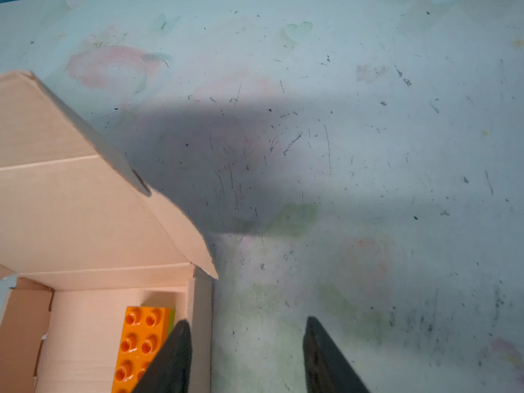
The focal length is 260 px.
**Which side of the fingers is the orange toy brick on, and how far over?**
68mm to the left

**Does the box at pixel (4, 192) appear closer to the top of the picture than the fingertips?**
yes

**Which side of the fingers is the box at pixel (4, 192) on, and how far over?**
112mm to the left

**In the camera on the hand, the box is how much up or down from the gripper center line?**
30mm up

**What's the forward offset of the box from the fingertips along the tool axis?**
48mm

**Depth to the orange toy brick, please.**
190mm

